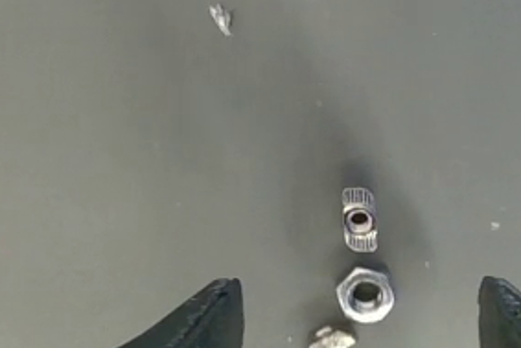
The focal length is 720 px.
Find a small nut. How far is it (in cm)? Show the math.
Position in the image: (367, 290)
Edges: (337, 295), (393, 295)
Span in pixels = 393 - 337 = 56 px
Physical span: about 1.4 cm
Depth = focal length * physical span / span in pixels = 720 * 1.4 / 56 = 18.0 cm
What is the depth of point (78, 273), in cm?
17.7
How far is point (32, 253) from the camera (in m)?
0.18
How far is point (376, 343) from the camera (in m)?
0.18
